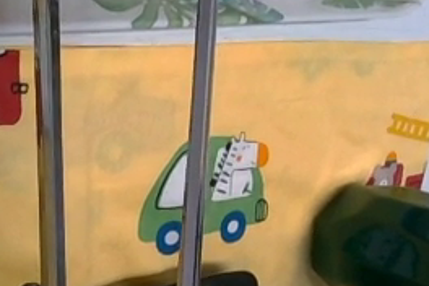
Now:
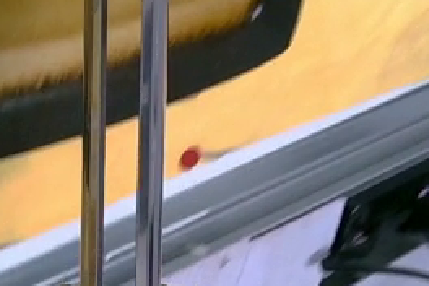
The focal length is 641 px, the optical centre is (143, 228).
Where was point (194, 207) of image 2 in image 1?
out of view
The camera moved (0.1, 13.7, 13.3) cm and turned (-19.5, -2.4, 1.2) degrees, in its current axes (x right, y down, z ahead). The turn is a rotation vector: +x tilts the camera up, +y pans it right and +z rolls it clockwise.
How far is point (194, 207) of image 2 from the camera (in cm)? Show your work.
Match in image 1: out of view, so can't triangulate
Estimated depth ≈ 36.8 cm
